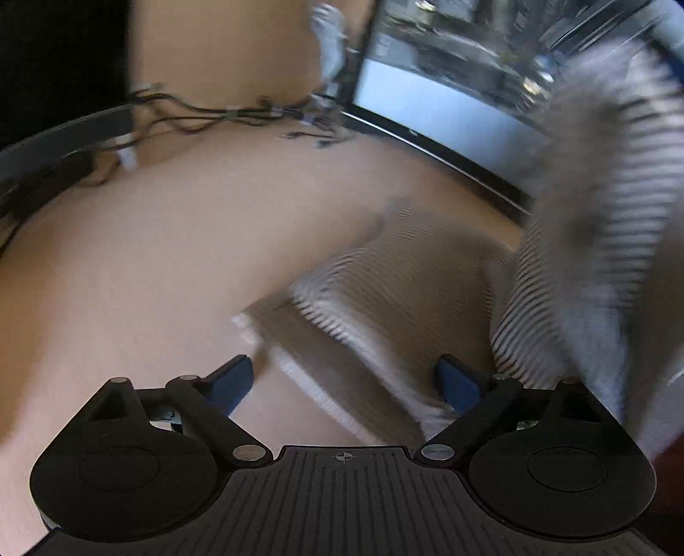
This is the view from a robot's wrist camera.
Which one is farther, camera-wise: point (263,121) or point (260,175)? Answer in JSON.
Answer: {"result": "point (263,121)"}
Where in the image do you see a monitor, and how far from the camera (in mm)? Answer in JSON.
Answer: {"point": [449, 107], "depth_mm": 365}
